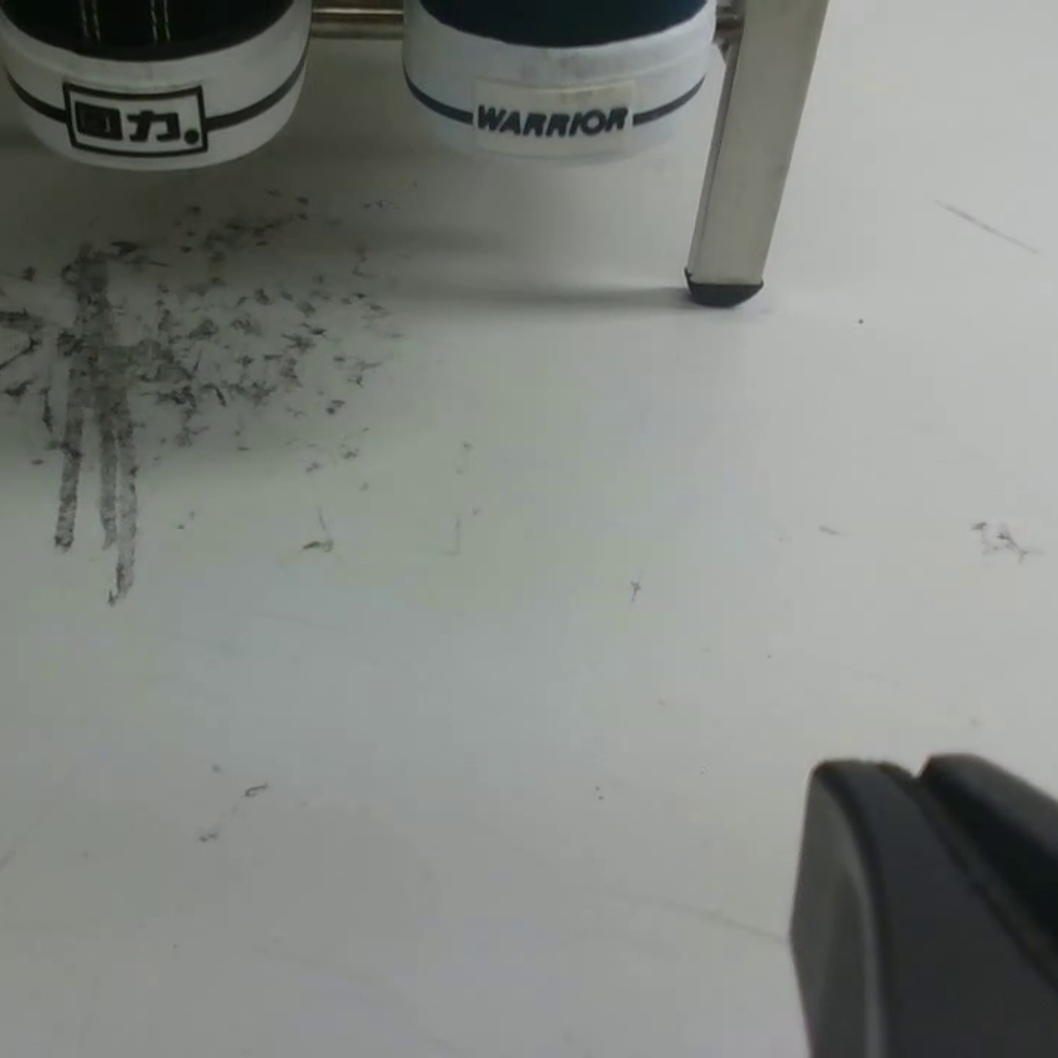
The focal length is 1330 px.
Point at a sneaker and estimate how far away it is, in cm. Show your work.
Location: (153, 83)
Edges: (12, 85), (300, 85)
Size in the image = 300 - 12 = 288 px
Real size ≈ 6.5 cm
Distance = focal length * real size / size in the image = 1330 * 6.5 / 288 = 30.0 cm
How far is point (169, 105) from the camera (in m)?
0.29
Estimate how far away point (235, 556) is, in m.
0.32
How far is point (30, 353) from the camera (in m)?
0.38
